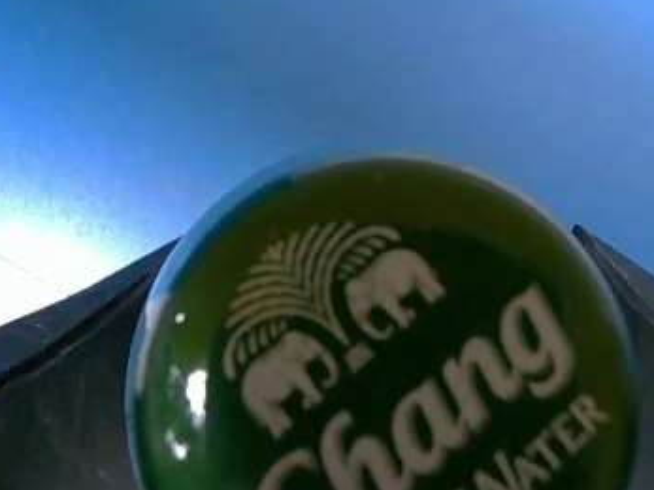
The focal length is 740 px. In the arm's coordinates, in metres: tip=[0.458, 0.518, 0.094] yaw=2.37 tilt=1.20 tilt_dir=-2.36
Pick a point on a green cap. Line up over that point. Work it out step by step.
Green cap: pixel (383, 387)
Spot straight below the gripper: (390, 250)
Offset right in the image ≈ -0.002 m
Offset up in the image ≈ -0.028 m
Image right, in the arm's axes = (cos(yaw), sin(yaw)) = (cos(2.37), sin(2.37)) = (-0.717, 0.697)
Image up, in the arm's axes = (-sin(yaw), cos(yaw)) = (-0.697, -0.717)
Move = offset right × image right + offset up × image up = -0.002 × (-0.717, 0.697) + (-0.028) × (-0.697, -0.717) = (0.021, 0.019) m
New position = tip + move = (0.458, 0.518) + (0.021, 0.019) = (0.479, 0.537) m
Length of the move = √(0.021² + 0.019²) = 0.028 m
Lined up before moving (within 0.02 m)? 0.028 ≥ 0.02, so no
